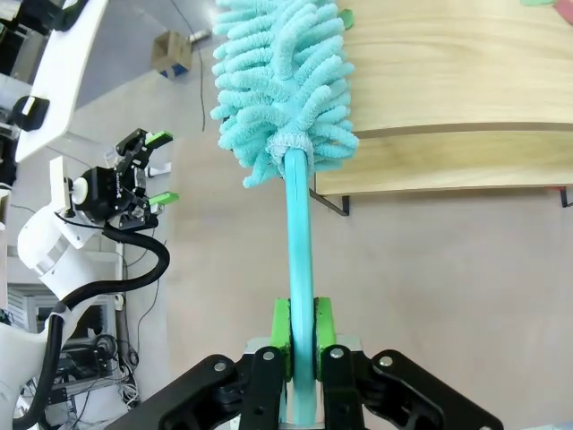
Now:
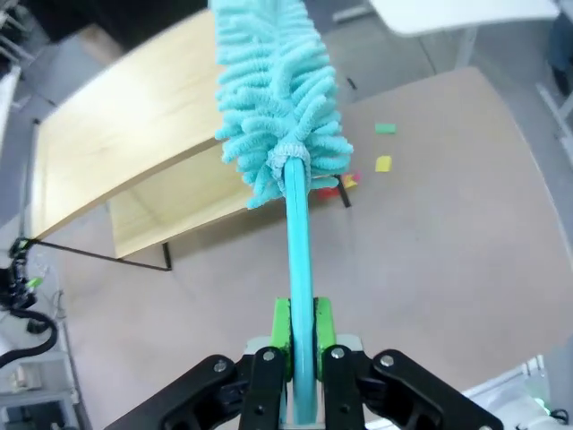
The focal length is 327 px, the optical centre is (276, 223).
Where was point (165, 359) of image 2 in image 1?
hidden
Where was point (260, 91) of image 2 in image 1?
moved
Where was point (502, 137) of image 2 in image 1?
out of view
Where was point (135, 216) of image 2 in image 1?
hidden
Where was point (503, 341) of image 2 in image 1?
out of view
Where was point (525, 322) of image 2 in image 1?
out of view
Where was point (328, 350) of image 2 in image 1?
on the gripper
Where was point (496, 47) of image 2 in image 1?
out of view
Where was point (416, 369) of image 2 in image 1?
on the gripper
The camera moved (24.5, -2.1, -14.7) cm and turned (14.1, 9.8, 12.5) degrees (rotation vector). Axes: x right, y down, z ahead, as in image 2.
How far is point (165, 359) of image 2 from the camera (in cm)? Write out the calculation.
Match in image 1: hidden, so can't triangulate
Estimated depth ~ 66.6 cm
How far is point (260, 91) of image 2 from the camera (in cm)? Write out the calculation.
Match in image 1: it moved, so can't triangulate
Estimated depth ~ 14.8 cm
